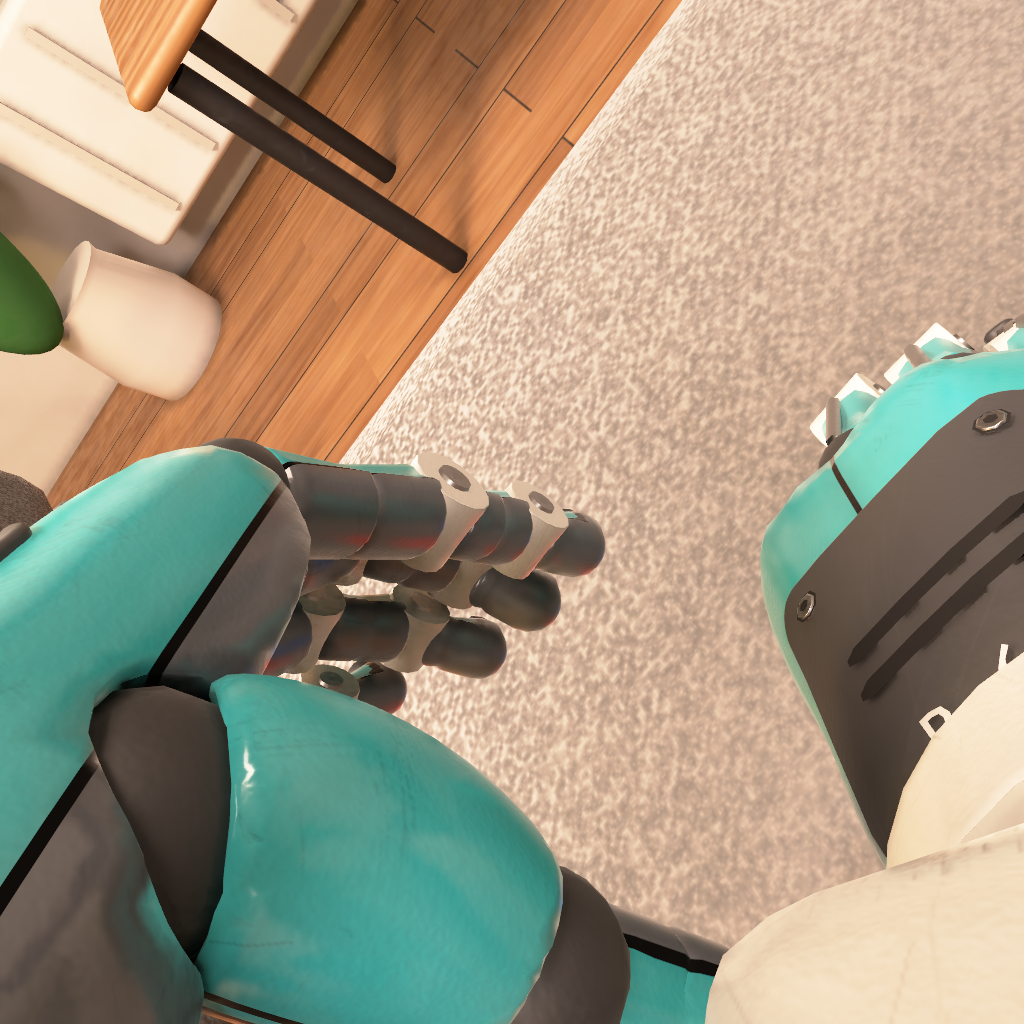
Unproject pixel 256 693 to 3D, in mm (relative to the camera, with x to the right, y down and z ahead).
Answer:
(-16, 11, 60)

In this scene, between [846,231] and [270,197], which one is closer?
[846,231]

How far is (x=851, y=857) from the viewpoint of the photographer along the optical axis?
298 millimetres

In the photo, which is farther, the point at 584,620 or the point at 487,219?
the point at 487,219

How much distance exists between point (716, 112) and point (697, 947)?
1.448 ft

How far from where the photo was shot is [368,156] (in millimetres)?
1910

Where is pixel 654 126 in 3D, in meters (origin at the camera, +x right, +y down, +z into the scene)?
(0.070, -0.190, 0.479)

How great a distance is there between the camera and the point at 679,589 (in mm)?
378

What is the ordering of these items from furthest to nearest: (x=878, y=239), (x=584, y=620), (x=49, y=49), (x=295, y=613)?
(x=49, y=49) → (x=584, y=620) → (x=878, y=239) → (x=295, y=613)

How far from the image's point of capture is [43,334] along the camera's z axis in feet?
6.867

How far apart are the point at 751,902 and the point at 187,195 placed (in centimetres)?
236.4

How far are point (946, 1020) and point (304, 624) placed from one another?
3.91 inches

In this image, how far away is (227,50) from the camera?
5.607 feet

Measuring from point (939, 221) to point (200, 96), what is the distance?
48.88 inches

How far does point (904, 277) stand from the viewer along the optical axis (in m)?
0.350

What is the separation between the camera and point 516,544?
122mm

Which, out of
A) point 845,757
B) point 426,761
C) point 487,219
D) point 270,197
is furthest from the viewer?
point 270,197

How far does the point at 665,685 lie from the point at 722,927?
0.283 ft

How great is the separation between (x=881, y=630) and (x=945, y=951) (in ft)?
0.177

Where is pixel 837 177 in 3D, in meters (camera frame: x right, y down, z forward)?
(0.130, -0.133, 0.387)

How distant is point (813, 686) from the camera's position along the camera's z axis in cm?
9.4

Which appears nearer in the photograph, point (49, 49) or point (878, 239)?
point (878, 239)

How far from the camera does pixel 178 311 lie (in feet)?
7.428
